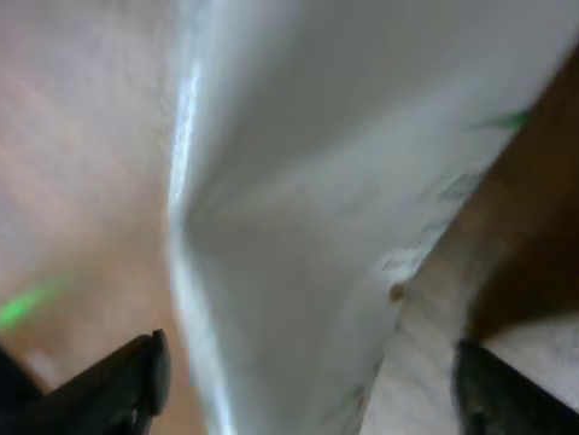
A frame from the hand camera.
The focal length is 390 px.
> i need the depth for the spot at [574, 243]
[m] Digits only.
0.076
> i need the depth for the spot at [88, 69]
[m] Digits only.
0.131
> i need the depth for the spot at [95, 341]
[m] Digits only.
0.228
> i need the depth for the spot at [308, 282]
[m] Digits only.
0.107
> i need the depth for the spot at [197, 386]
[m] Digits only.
0.187
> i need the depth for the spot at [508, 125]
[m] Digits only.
0.072
